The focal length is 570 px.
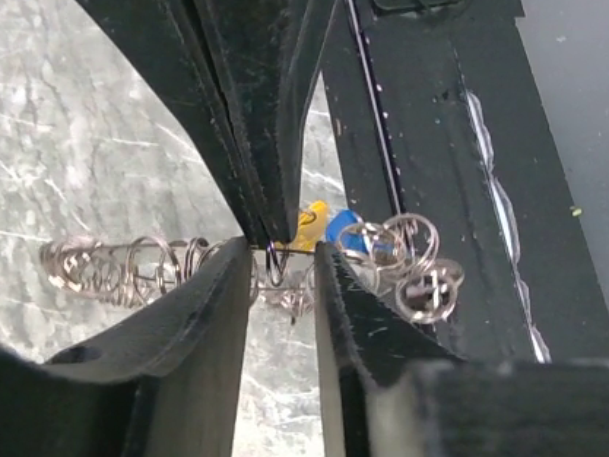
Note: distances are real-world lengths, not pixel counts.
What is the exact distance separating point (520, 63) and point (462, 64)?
0.143ft

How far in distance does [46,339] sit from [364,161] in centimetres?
23.3

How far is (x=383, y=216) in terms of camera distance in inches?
15.15

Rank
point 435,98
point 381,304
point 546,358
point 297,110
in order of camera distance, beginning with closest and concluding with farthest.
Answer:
point 381,304 → point 297,110 → point 546,358 → point 435,98

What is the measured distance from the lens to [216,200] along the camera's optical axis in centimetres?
37.8

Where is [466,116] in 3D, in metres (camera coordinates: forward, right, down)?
(0.396, 0.114, -0.079)

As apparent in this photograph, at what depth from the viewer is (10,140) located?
37.5 cm

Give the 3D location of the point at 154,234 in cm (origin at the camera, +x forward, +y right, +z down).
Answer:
(37.0, -9.7, 0.3)

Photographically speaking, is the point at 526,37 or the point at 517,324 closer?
the point at 517,324

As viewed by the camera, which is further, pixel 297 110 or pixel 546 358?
pixel 546 358

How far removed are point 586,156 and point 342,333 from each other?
366 mm

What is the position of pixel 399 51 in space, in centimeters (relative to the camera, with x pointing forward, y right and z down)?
(40.4, 6.8, -12.7)

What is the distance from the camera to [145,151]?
0.380m

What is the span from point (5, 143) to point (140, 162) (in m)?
0.091

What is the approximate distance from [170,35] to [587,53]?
0.403m

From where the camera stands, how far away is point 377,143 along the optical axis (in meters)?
0.394

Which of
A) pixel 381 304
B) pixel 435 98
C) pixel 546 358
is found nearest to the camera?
pixel 381 304

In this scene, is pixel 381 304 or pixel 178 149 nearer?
pixel 381 304

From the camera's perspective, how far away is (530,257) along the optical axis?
1.246ft

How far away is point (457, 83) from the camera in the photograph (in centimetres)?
40.0

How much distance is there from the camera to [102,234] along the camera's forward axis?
36.8 cm

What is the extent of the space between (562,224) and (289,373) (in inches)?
8.14

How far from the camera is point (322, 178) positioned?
0.386 metres
